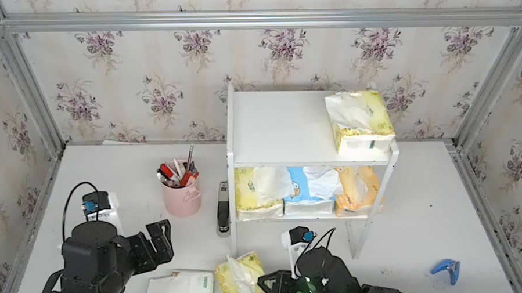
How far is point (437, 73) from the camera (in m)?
1.107
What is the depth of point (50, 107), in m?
1.154
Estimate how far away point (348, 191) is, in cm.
86.3
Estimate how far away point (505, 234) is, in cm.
109.0
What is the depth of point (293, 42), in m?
1.043
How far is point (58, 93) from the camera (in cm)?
112.3
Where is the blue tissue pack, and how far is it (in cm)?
(302, 202), 83.7 cm
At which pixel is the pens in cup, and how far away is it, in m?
(176, 175), 1.023 m
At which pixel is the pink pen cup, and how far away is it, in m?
(181, 202), 1.009 m
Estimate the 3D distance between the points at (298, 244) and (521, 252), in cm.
64.3
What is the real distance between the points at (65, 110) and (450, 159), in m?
1.087
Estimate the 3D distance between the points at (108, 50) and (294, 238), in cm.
66.4
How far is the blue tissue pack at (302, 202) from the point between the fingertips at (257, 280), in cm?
17.6
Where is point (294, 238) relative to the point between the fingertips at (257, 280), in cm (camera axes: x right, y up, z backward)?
6.5, 9.0, 6.4
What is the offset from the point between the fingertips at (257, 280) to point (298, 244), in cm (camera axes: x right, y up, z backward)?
7.0, 8.1, 7.3
